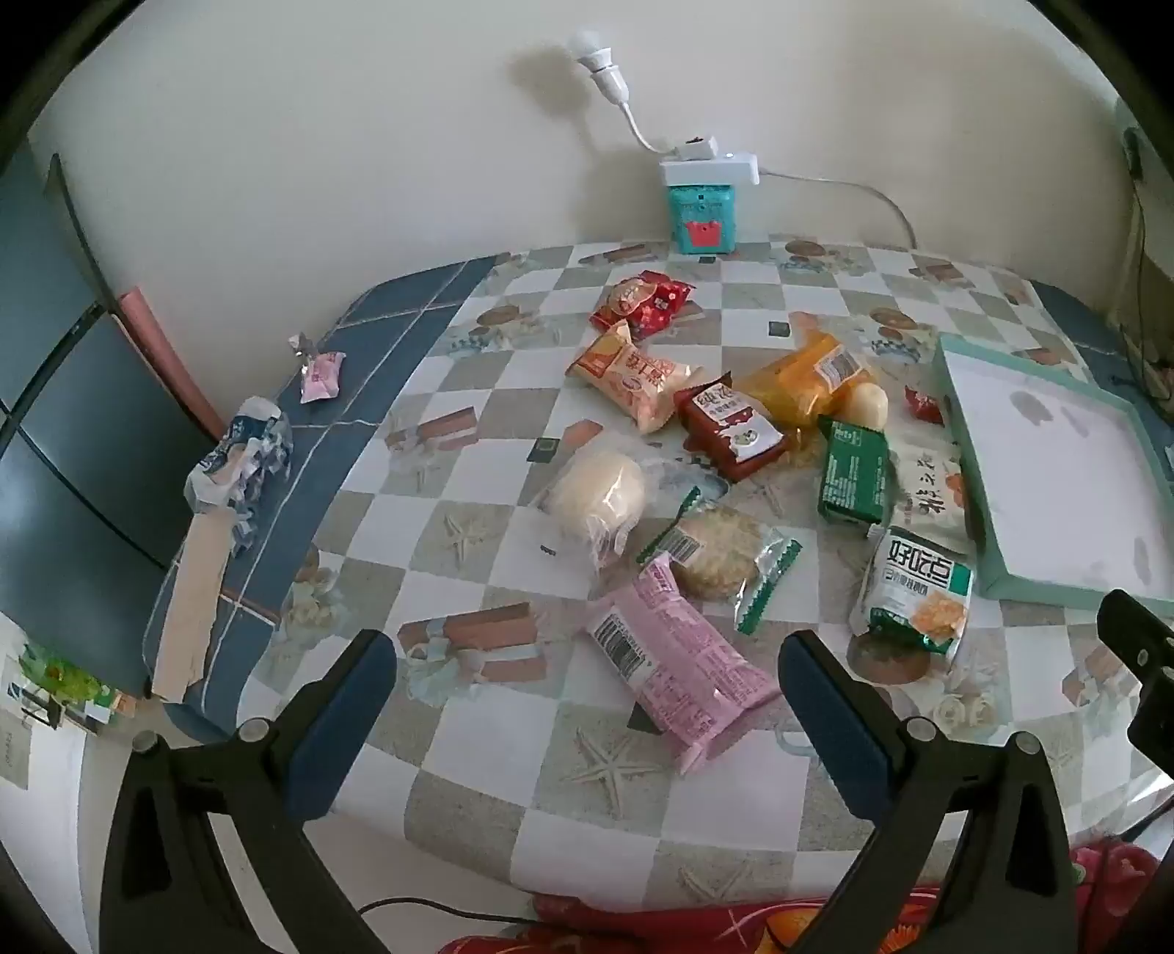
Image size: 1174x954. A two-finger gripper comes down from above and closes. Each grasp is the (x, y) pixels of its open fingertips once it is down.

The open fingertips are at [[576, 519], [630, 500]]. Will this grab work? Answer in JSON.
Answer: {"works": false, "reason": "too_narrow"}

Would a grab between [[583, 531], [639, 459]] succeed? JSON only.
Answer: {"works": false, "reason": "finger_hits_object"}

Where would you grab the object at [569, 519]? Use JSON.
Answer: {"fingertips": [[541, 530], [666, 489]]}

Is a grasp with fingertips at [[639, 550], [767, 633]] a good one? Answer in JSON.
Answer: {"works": true}

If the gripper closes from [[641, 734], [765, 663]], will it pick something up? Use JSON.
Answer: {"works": true}

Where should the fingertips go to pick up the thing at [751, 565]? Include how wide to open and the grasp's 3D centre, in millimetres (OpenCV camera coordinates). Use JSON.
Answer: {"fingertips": [[636, 558], [761, 641]], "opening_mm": 84, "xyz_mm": [59, 50, 230]}

